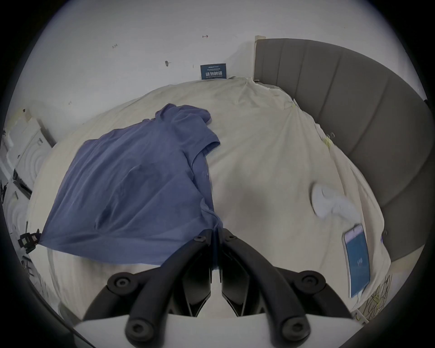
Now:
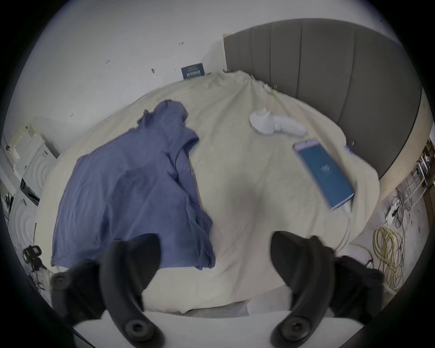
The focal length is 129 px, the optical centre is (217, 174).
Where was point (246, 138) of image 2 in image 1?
[305, 227]
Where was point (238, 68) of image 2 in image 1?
[271, 82]
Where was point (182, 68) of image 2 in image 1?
[201, 66]
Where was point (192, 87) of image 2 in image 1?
[217, 96]
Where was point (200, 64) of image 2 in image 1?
[223, 65]
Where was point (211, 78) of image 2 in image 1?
[240, 89]
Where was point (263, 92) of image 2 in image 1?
[315, 136]
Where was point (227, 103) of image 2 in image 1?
[276, 148]
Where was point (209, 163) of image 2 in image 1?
hidden
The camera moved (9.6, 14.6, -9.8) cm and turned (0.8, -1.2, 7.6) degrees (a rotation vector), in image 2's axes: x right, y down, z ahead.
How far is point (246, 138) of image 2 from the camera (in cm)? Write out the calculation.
In image 1: (305, 227)
Lens distortion: too large to triangulate
Depth: about 26.3 cm
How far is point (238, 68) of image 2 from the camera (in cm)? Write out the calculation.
In image 1: (271, 82)
Lens distortion: too large to triangulate
Depth: about 60.3 cm
